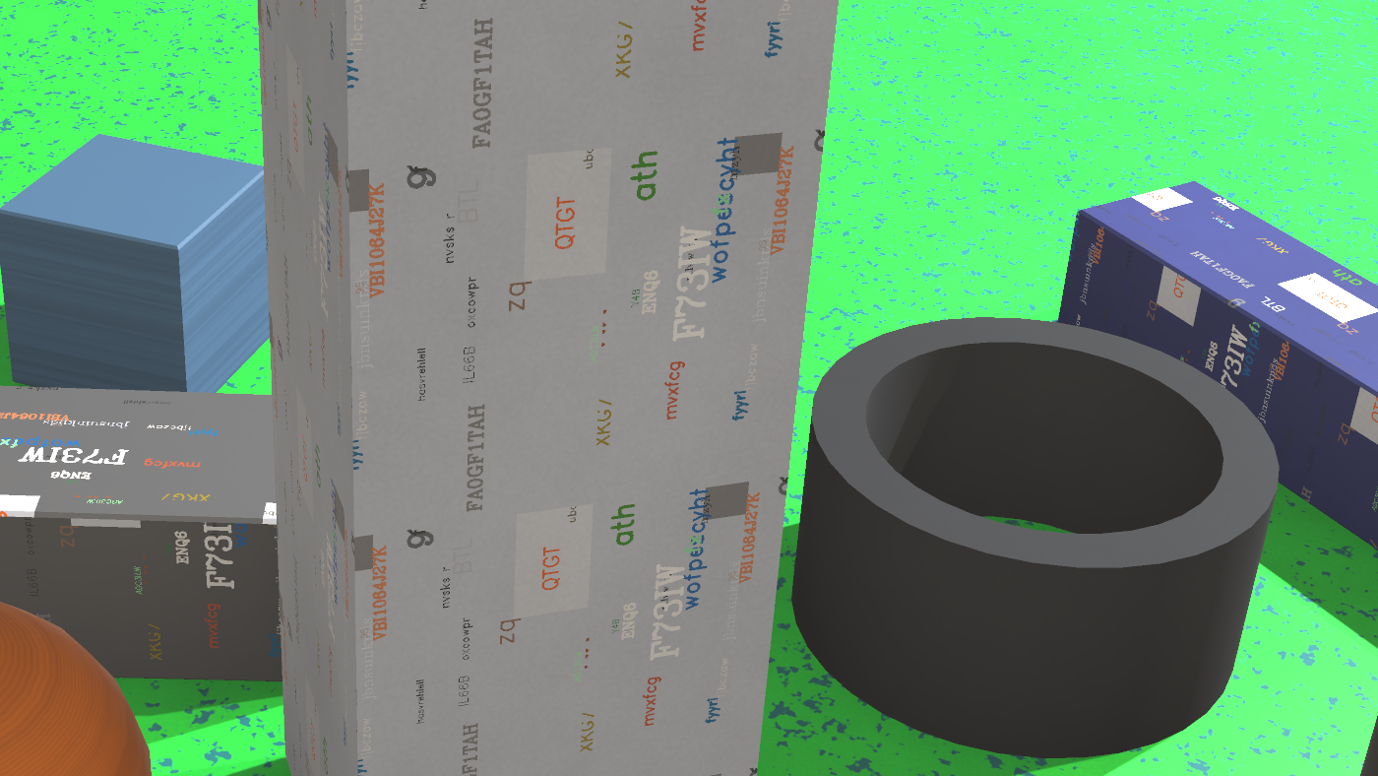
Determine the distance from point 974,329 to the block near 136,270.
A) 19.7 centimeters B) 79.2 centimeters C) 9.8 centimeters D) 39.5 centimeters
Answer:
A) 19.7 centimeters
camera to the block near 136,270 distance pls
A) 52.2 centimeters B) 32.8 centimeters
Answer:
A) 52.2 centimeters
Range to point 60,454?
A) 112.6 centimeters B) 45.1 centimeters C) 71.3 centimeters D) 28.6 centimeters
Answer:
B) 45.1 centimeters
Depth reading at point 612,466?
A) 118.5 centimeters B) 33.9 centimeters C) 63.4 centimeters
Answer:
B) 33.9 centimeters
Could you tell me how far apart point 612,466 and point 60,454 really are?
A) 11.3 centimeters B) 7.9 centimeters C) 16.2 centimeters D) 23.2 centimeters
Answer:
C) 16.2 centimeters
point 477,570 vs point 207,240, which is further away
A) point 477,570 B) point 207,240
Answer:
B) point 207,240
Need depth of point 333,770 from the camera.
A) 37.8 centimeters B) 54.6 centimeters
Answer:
A) 37.8 centimeters
